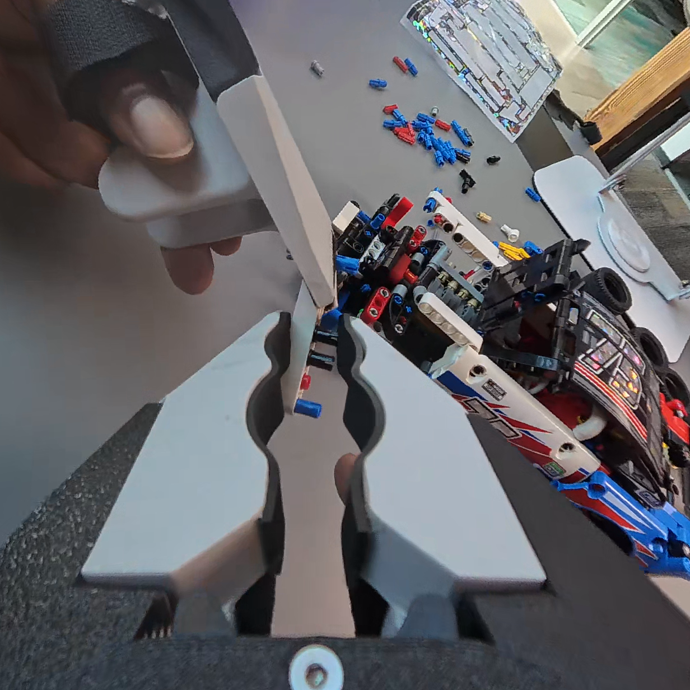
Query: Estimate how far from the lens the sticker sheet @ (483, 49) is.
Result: Close to 0.484 meters.
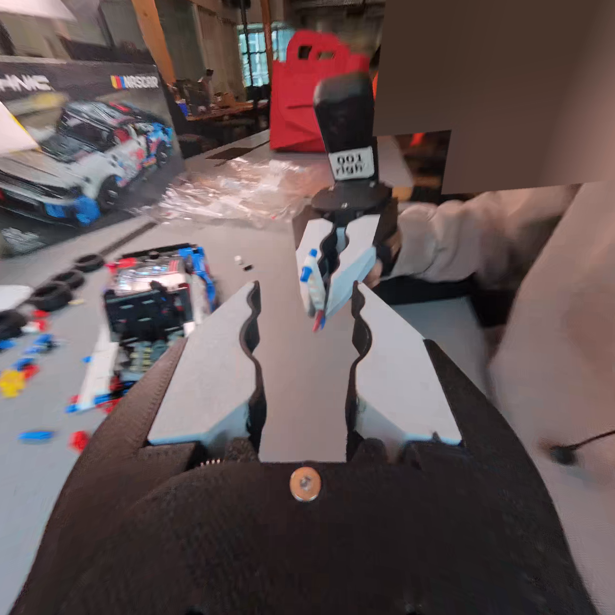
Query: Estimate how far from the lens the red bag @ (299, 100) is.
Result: Close to 0.841 meters.
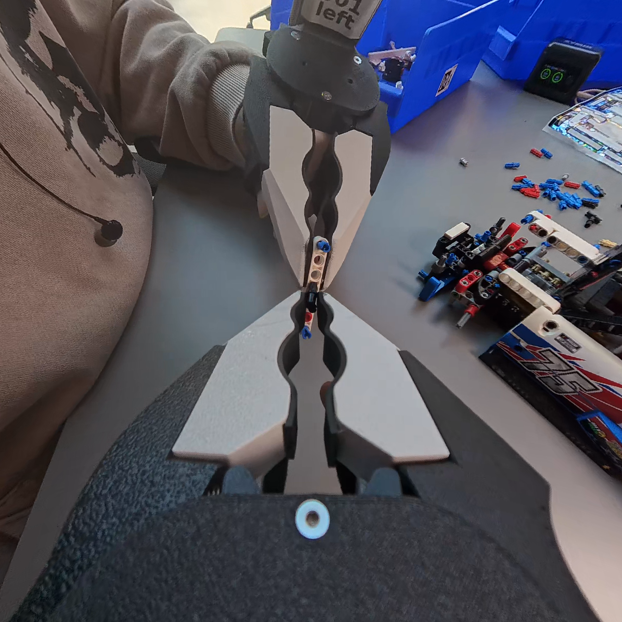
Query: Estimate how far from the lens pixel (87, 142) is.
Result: Close to 0.222 meters.
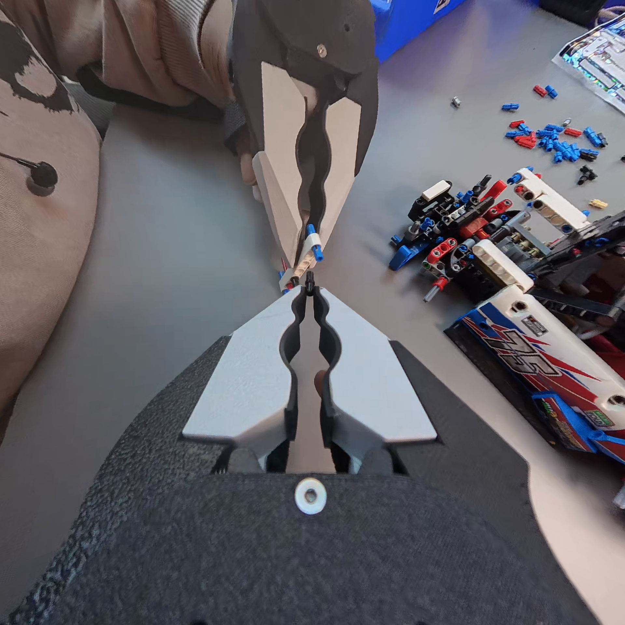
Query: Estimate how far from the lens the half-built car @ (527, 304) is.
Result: Close to 0.148 meters.
